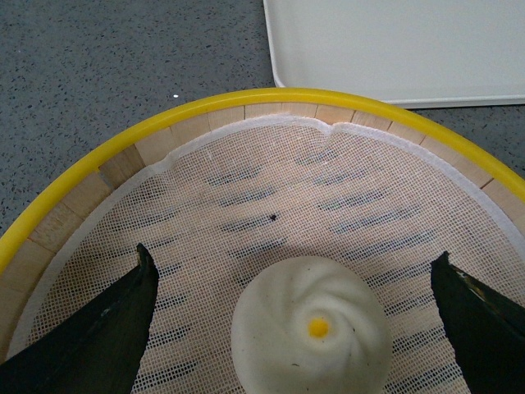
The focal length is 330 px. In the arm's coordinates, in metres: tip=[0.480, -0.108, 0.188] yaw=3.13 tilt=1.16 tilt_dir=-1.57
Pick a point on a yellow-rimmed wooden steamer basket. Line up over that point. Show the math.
Yellow-rimmed wooden steamer basket: pixel (232, 184)
Going straight down, the gripper lands at: (291, 278)
Error right in the picture ≈ -0.025 m
Error up in the picture ≈ 0.056 m
Picture right, in the arm's axes = (cos(yaw), sin(yaw)) = (cos(3.13), sin(3.13)) = (-1.000, 0.012)
Picture up, in the arm's axes = (-sin(yaw), cos(yaw)) = (-0.012, -1.000)
Move = error right · picture right + error up · picture up = -0.025 · (-1.000, 0.012) + 0.056 · (-0.012, -1.000) = (0.024, -0.056) m
Goal = tip + move = (0.480, -0.108) + (0.024, -0.056) = (0.504, -0.164) m
Distance to move = √(0.024² + (-0.056)²) = 0.061 m
Already lined up (within 0.02 m)? 0.061 ≥ 0.02, so no
